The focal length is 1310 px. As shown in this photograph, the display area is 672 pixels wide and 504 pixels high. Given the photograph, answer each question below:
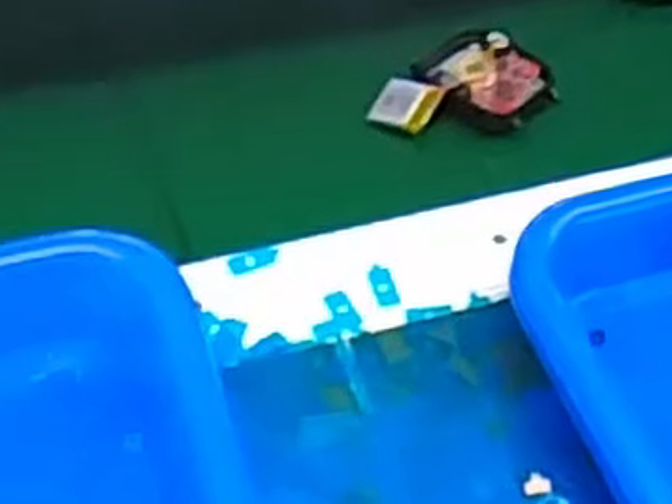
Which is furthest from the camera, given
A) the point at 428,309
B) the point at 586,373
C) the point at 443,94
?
the point at 443,94

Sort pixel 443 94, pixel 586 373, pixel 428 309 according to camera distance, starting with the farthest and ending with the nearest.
1. pixel 443 94
2. pixel 428 309
3. pixel 586 373

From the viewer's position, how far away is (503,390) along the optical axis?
375 millimetres

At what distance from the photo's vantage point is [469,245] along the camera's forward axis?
410 mm

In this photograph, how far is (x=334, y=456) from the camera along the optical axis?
0.356 meters

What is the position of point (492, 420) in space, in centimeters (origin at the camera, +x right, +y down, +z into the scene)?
(4.4, 4.8, 36.9)

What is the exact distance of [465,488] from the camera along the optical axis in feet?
1.156

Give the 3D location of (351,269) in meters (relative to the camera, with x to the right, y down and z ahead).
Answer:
(0.005, 0.005, 0.403)

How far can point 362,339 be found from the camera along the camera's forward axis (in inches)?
15.21

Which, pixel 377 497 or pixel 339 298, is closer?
pixel 377 497

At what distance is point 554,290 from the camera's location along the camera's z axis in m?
0.361

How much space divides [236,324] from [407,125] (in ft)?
0.333

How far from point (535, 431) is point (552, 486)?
1.8 cm

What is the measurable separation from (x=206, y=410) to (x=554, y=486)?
9.6 centimetres

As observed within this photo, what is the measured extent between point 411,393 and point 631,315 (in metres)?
0.069

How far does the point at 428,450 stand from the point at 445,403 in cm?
1.7

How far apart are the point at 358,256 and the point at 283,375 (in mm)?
50

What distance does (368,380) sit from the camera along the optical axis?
37.7 cm

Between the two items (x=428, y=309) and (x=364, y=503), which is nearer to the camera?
(x=364, y=503)

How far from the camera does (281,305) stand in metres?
0.391

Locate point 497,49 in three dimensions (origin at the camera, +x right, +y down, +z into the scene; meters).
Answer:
(0.058, -0.073, 0.466)

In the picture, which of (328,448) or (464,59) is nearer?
(328,448)

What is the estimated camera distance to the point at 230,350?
0.380m
